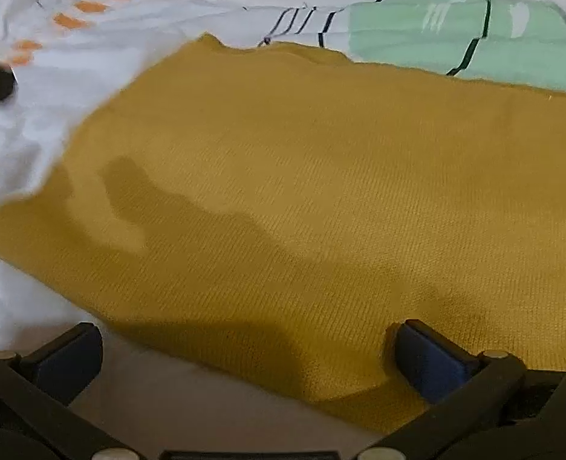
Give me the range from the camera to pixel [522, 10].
33.0 centimeters

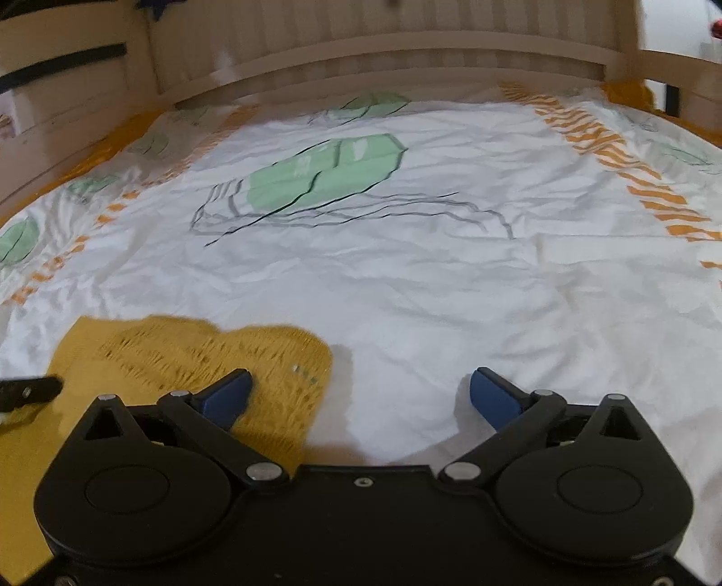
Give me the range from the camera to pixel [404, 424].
11.9 centimeters

